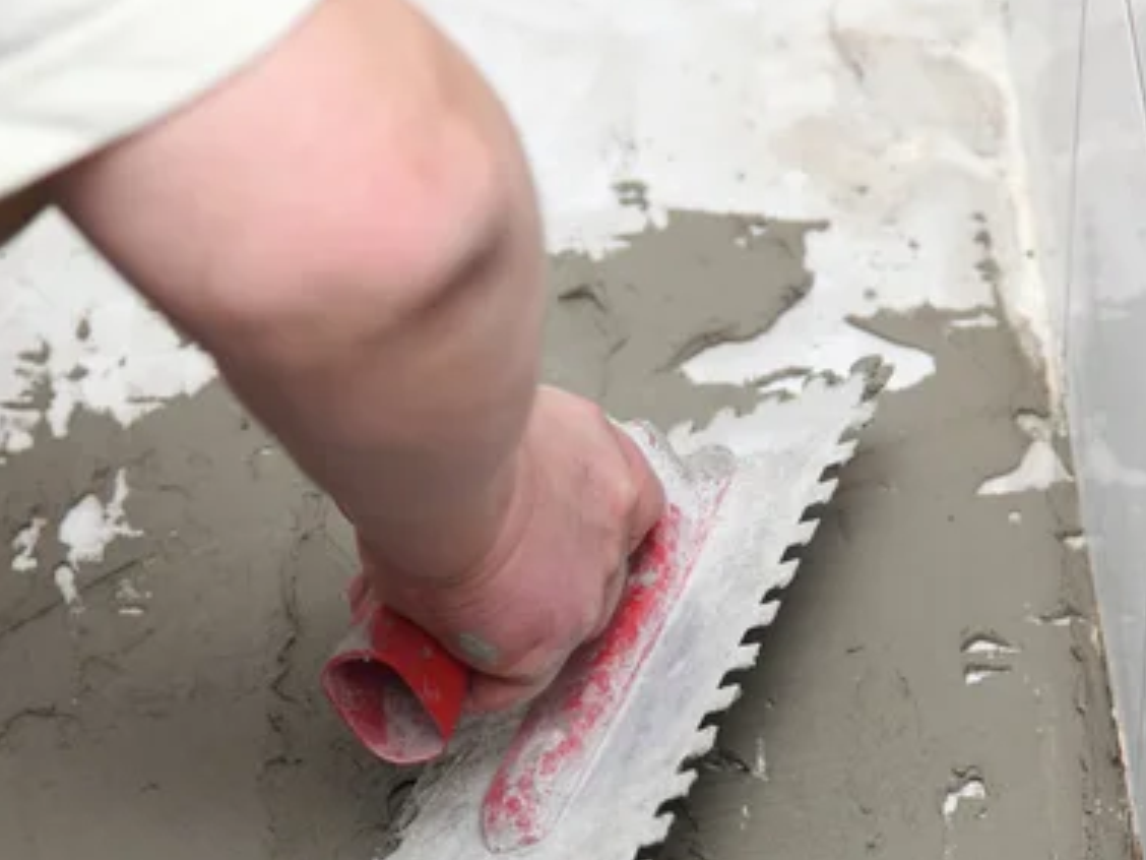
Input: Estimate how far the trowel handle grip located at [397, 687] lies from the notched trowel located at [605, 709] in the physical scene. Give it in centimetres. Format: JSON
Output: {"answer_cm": 6.8}
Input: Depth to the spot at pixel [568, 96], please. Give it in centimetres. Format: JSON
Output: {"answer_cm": 129.2}
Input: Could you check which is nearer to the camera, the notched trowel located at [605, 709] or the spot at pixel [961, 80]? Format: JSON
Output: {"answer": "notched trowel located at [605, 709]"}
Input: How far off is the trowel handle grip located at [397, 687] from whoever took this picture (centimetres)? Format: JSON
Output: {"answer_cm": 101.1}
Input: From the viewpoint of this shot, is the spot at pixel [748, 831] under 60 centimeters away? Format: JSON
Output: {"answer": false}
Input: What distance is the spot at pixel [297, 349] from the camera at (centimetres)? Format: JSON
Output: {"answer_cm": 75.0}
